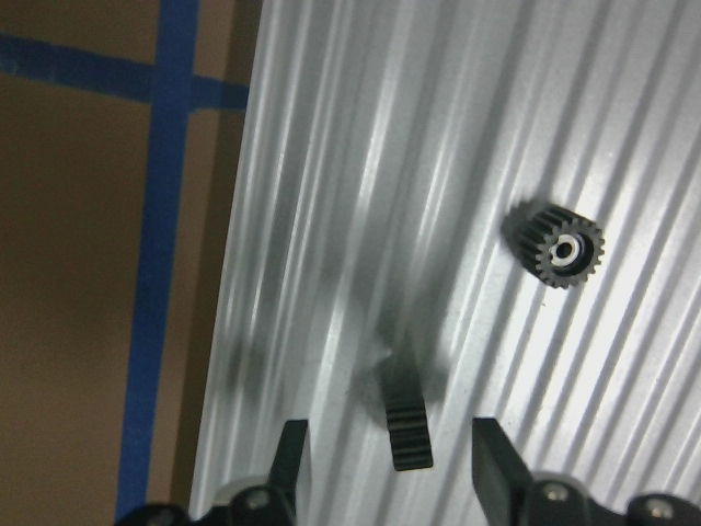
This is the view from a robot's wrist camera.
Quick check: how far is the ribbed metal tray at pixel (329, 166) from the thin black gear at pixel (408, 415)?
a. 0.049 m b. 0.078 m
b.
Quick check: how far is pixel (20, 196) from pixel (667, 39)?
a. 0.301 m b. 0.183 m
b.
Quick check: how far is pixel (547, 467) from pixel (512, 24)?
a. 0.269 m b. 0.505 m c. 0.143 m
c.
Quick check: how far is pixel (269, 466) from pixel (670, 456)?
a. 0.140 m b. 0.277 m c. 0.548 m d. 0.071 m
a.
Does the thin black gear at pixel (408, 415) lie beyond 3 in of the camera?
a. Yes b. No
a.
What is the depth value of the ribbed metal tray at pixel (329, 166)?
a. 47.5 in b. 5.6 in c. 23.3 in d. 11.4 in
b.
